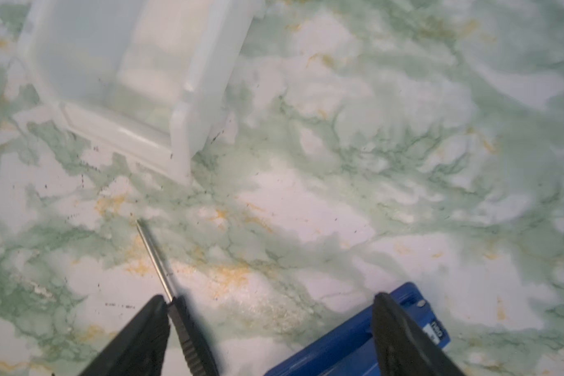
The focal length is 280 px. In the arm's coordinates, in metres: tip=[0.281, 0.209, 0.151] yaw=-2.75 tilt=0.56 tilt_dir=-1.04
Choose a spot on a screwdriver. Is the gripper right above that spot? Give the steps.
Screwdriver: pixel (196, 349)
Where the gripper would land: (272, 231)
Error right in the image ≈ -0.060 m
Error up in the image ≈ -0.086 m
Image right, in the arm's axes = (cos(yaw), sin(yaw)) = (cos(-2.75), sin(-2.75)) = (-0.924, -0.382)
Image up, in the arm's axes = (-sin(yaw), cos(yaw)) = (0.382, -0.924)
Move = error right * image right + error up * image up = -0.060 * (-0.924, -0.382) + (-0.086) * (0.382, -0.924) = (0.023, 0.102) m
Goal = tip + move = (0.281, 0.209) + (0.023, 0.102) = (0.304, 0.311) m
Length of the move = sqrt(0.023^2 + 0.102^2) = 0.105 m
Lined up (within 0.02 m)? 0.105 >= 0.02, so no
